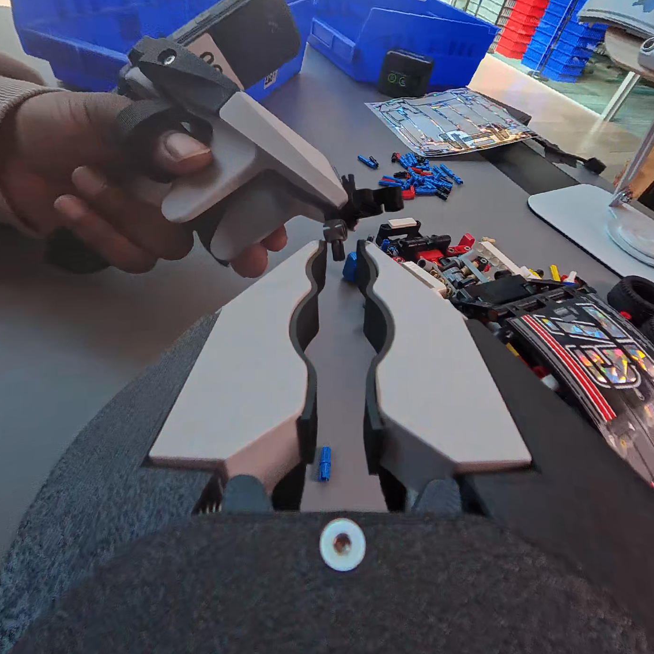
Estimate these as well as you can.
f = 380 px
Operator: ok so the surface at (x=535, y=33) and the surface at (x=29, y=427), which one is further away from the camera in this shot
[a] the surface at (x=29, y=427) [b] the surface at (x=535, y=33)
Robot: b
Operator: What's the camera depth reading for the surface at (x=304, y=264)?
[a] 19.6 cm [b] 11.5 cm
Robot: b
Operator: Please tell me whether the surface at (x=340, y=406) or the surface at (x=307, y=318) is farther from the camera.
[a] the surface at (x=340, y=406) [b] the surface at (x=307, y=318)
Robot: a
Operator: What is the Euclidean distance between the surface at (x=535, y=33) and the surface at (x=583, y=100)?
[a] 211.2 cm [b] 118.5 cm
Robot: b
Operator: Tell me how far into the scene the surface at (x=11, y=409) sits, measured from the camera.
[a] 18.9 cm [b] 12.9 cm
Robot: a
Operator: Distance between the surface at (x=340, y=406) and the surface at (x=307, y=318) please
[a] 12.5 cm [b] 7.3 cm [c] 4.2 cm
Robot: a
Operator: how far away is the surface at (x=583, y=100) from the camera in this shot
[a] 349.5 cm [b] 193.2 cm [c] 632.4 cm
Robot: a
